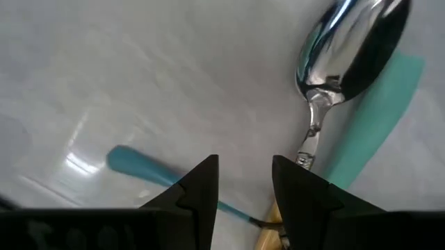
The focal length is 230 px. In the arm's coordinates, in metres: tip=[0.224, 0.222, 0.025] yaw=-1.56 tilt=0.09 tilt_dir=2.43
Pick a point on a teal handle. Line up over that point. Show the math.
Teal handle: pixel (150, 170)
Where the gripper would land: (245, 132)
Error right in the picture ~ -0.064 m
Error up in the picture ~ -0.031 m
Picture right, in the arm's axes = (cos(yaw), sin(yaw)) = (cos(-1.56), sin(-1.56)) = (0.011, -1.000)
Picture up, in the arm's axes = (-sin(yaw), cos(yaw)) = (1.000, 0.011)
Move = error right * picture right + error up * picture up = -0.064 * (0.011, -1.000) + (-0.031) * (1.000, 0.011) = (-0.032, 0.064) m
New position = tip + move = (0.224, 0.222) + (-0.032, 0.064) = (0.192, 0.286) m
Length of the move = sqrt((-0.032)**2 + 0.064**2) = 0.072 m
Lined up already (within 0.02 m)? 0.072 >= 0.02, so no
